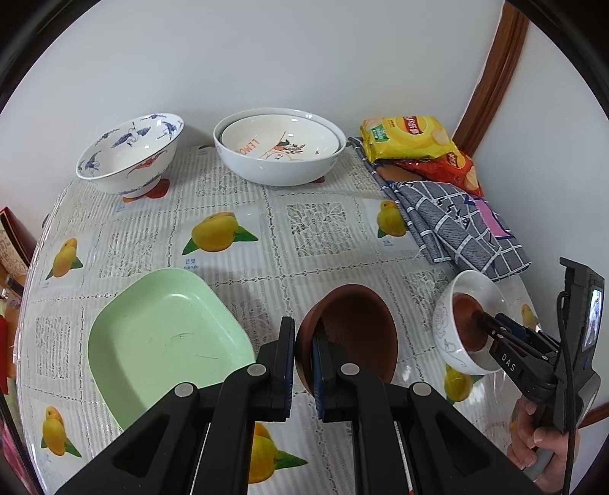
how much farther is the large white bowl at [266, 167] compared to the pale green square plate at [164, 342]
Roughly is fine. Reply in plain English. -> Measured from the camera, the large white bowl at [266, 167] sits behind the pale green square plate at [164, 342] by 8 cm.
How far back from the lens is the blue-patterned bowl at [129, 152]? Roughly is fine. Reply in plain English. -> The distance from the camera to the blue-patterned bowl at [129, 152] is 29 cm.
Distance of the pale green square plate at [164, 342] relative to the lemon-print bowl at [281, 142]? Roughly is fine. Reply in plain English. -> A straight line from the lemon-print bowl at [281, 142] to the pale green square plate at [164, 342] would be 36 cm long.
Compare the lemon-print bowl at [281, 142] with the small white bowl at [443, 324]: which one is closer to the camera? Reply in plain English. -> Of the lemon-print bowl at [281, 142] and the small white bowl at [443, 324], the lower depth value goes to the small white bowl.
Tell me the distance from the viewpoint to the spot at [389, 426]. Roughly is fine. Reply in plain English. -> The spot at [389, 426] is at a depth of 5 cm.
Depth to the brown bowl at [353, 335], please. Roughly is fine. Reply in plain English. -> From the viewpoint of this photo, the brown bowl at [353, 335] is 13 cm away.
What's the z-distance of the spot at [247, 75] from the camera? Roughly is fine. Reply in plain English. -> The spot at [247, 75] sits 30 cm from the camera.
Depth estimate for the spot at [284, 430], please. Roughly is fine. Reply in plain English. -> The camera sees the spot at [284, 430] at a depth of 17 cm.
